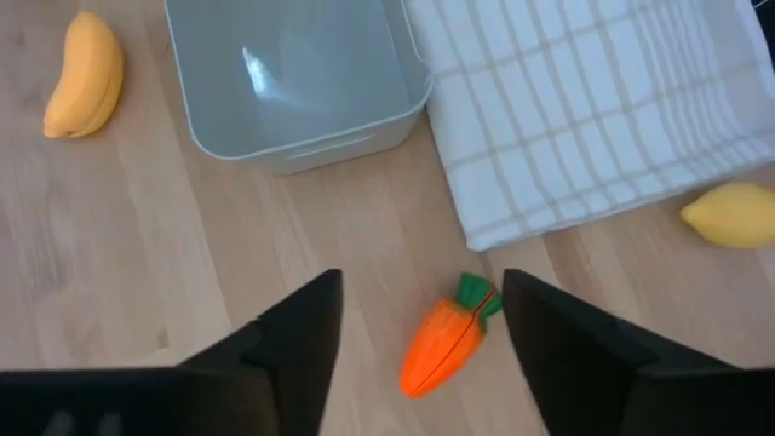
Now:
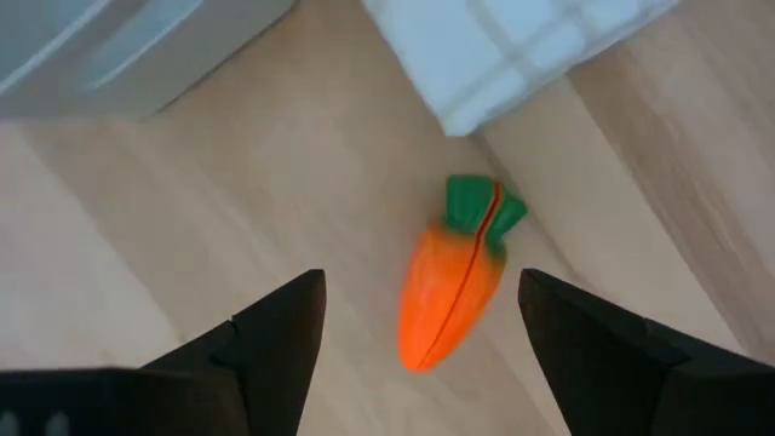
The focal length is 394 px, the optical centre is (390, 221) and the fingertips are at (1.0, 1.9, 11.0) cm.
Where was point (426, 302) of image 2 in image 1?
[431, 347]
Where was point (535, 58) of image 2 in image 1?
[530, 221]
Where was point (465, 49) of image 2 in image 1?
[493, 204]
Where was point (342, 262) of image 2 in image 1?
[374, 310]
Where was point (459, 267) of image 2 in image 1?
[459, 329]
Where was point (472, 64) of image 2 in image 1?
[495, 214]
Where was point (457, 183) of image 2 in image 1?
[469, 277]
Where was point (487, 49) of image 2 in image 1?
[505, 209]
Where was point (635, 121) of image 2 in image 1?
[574, 272]
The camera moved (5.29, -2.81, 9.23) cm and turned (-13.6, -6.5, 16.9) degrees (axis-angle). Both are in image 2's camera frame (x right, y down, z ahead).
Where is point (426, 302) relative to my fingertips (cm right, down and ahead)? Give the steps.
Same point in image 1: (431, 347)
Lens distortion: small
Without the rotation = (431, 347) rotated by (13.6, 6.5, -16.9) degrees = (495, 229)
Parallax in y = 229 - 302 = -73 px
Pixels from centre = 229 - 221 = 8 px
Depth = (focal length * move down - pixels from centre * move ahead) / parallax = (394 * (-2.81) - 8 * 9.23) / (-73) = (-1107.14 - 73.84) / (-73) = -1180.98 / (-73) = 16.2 cm
Right of the camera = (x - centre x) * depth / focal length = (426 - 390) * 16.2 / 394 = 1.5 cm
Down from the camera = (y - centre y) * depth / focal length = (302 - 221) * 16.2 / 394 = 3.3 cm
Offset = (right, down, depth) - fingertips = (1.5, 3.3, 16.2) - (1.0, 1.9, 11.0) = (0.5, 1.4, 5.2) cm
Between the fingers? no
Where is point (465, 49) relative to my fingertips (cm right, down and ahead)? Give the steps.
Same point in image 1: (493, 204)
Lens distortion: small
Without the rotation = (493, 204) rotated by (13.6, 6.5, -16.9) degrees = (524, 67)
Parallax in x = 524 - 465 = 59 px
Pixels from centre = 524 - 390 = 134 px
Depth = (focal length * move right - pixels from centre * move ahead) / parallax = (394 * 5.29 - 134 * 9.23) / 59 = (2084.26 - 1236.82) / 59 = 847.44 / 59 = 14.4 cm
Right of the camera = (x - centre x) * depth / focal length = (465 - 390) * 14.4 / 394 = 2.7 cm
Down from the camera = (y - centre y) * depth / focal length = (49 - 221) * 14.4 / 394 = -6.3 cm
Offset = (right, down, depth) - fingertips = (2.7, -6.3, 14.4) - (1.0, 1.9, 11.0) = (1.7, -8.2, 3.4) cm
Between the fingers? no
